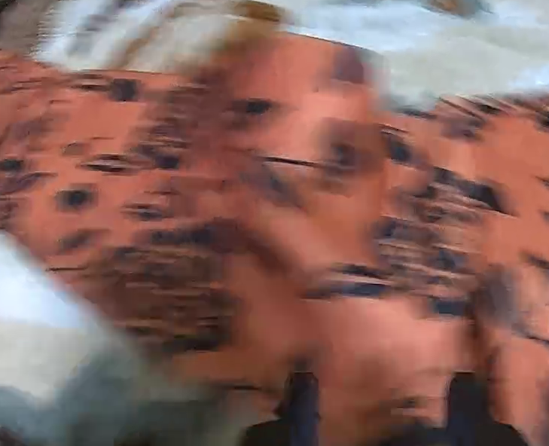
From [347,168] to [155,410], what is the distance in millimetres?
121

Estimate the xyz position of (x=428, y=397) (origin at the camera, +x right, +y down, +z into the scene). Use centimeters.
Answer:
(5.0, 5.9, 14.1)

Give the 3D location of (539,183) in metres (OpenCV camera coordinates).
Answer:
(0.123, -0.021, 0.193)

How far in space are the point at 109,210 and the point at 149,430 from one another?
0.373ft

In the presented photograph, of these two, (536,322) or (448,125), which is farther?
(448,125)

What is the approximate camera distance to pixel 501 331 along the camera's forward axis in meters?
0.147

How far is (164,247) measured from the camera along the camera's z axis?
210 mm

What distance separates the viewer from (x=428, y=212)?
0.619ft

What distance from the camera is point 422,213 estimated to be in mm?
188

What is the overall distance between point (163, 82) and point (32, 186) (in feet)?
0.336

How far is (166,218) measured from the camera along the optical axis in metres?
0.219

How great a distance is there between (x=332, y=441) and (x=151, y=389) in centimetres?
7.6

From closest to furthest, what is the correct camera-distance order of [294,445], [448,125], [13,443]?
[294,445] < [13,443] < [448,125]

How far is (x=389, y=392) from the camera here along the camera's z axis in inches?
5.75

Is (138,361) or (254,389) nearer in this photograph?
(254,389)

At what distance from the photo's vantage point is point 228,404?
16.5 centimetres

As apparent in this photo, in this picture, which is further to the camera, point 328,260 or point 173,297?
point 173,297

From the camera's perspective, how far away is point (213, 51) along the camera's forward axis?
28.3 centimetres

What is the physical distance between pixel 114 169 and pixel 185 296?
97 mm

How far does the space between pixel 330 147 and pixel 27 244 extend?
172 mm

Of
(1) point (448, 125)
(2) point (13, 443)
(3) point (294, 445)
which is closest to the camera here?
(3) point (294, 445)

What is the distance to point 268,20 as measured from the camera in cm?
29.2

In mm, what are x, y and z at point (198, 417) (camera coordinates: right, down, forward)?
(-32, 73, 165)
